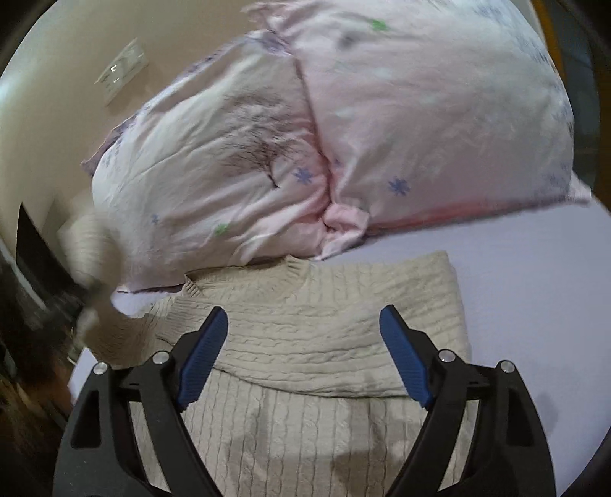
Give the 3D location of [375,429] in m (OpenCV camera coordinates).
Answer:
(0.055, 0.142, 0.142)

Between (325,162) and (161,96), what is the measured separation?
285 mm

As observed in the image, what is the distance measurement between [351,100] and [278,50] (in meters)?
0.143

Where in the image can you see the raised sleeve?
[92, 260]

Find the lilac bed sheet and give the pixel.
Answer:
(535, 291)

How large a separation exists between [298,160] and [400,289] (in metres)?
0.203

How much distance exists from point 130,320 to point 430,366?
1.620ft

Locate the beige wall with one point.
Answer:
[50,77]

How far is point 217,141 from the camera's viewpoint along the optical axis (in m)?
0.263

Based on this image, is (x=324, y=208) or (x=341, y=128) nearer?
(x=341, y=128)

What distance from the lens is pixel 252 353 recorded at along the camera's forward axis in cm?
23.4

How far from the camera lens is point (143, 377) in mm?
56

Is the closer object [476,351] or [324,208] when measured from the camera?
[476,351]

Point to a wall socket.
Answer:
(122, 69)

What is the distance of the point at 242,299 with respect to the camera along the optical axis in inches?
12.24

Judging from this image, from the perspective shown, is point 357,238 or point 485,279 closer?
point 485,279

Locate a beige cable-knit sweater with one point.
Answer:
(317, 337)

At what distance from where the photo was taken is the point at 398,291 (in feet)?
0.676

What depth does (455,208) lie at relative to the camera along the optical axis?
26.1 cm

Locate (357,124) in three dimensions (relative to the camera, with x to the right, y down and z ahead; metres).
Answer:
(0.058, -0.146, 0.237)

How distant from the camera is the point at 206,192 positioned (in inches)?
11.47

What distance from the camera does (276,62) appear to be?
242 mm
